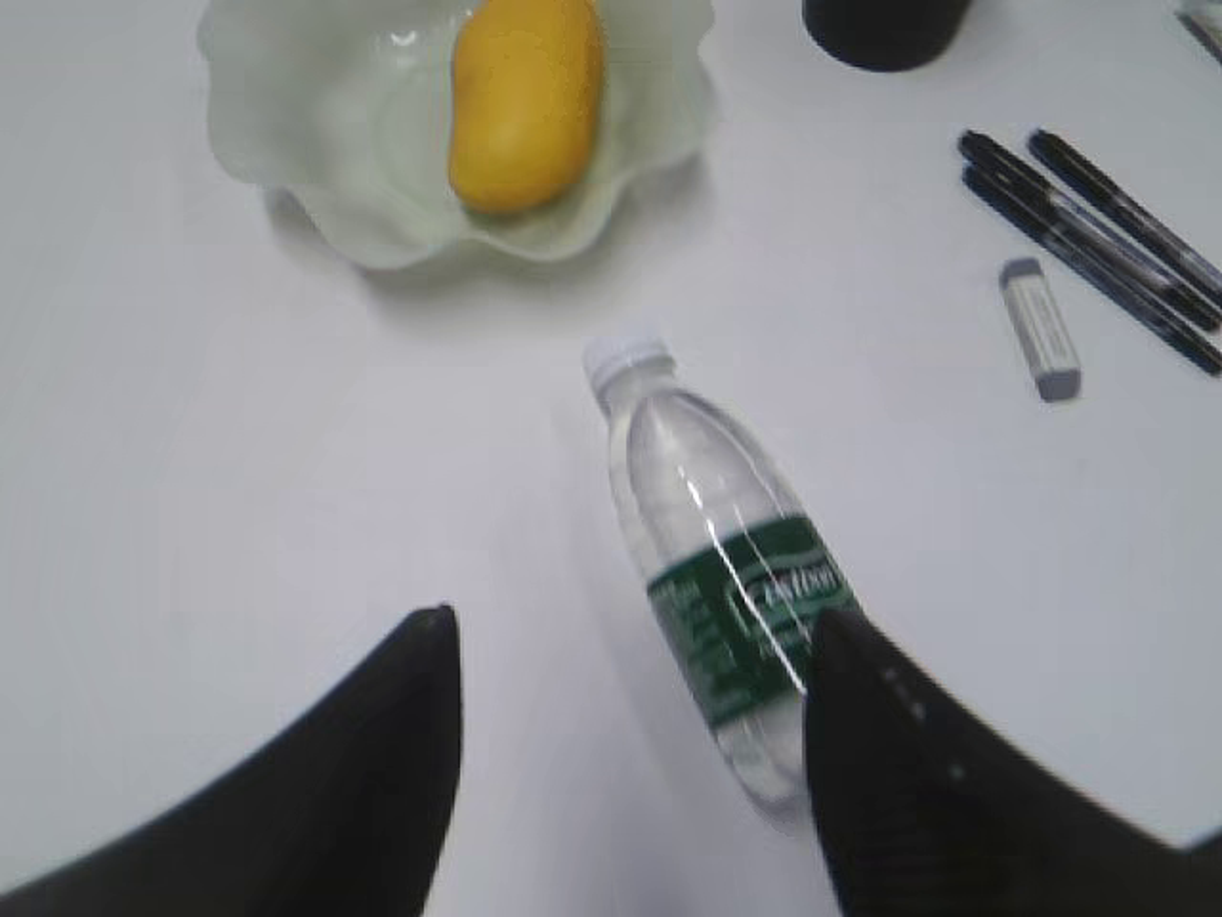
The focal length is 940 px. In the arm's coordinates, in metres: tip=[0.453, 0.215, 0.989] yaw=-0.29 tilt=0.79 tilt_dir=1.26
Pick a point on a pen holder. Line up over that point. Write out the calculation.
Pen holder: pixel (888, 37)
Where the gripper would land: (603, 789)
Gap right in the image ≈ 0.128 m
Gap up in the image ≈ 0.334 m
Image right, in the arm's axes = (cos(yaw), sin(yaw)) = (cos(-0.29), sin(-0.29)) = (0.958, -0.286)
Image up, in the arm's axes = (-sin(yaw), cos(yaw)) = (0.286, 0.958)
Move = gap right × image right + gap up × image up = 0.128 × (0.958, -0.286) + 0.334 × (0.286, 0.958) = (0.218, 0.283) m
Goal = tip + move = (0.453, 0.215) + (0.218, 0.283) = (0.671, 0.498) m
Length of the move = √(0.218² + 0.283²) = 0.357 m
Lined up before the move (within 0.02 m)? 0.357 ≥ 0.02, so no
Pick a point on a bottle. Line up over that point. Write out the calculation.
Bottle: pixel (736, 564)
Where the gripper would land: (603, 789)
Gap right in the image ≈ 0.040 m
Gap up in the image ≈ 0.064 m
Image right, in the arm's axes = (cos(yaw), sin(yaw)) = (cos(-0.29), sin(-0.29)) = (0.958, -0.286)
Image up, in the arm's axes = (-sin(yaw), cos(yaw)) = (0.286, 0.958)
Move = gap right × image right + gap up × image up = 0.040 × (0.958, -0.286) + 0.064 × (0.286, 0.958) = (0.057, 0.050) m
Goal = tip + move = (0.453, 0.215) + (0.057, 0.050) = (0.510, 0.265) m
Length of the move = √(0.057² + 0.050²) = 0.076 m
Lined up before the move (within 0.02 m)? 0.076 ≥ 0.02, so no
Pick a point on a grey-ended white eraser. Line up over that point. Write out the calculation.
Grey-ended white eraser: pixel (1037, 319)
Where the gripper would land: (603, 789)
Gap right in the image ≈ 0.173 m
Gap up in the image ≈ 0.180 m
Image right, in the arm's axes = (cos(yaw), sin(yaw)) = (cos(-0.29), sin(-0.29)) = (0.958, -0.286)
Image up, in the arm's axes = (-sin(yaw), cos(yaw)) = (0.286, 0.958)
Move = gap right × image right + gap up × image up = 0.173 × (0.958, -0.286) + 0.180 × (0.286, 0.958) = (0.217, 0.123) m
Goal = tip + move = (0.453, 0.215) + (0.217, 0.123) = (0.670, 0.338) m
Length of the move = √(0.217² + 0.123²) = 0.249 m
Lined up before the move (within 0.02 m)? 0.249 ≥ 0.02, so no
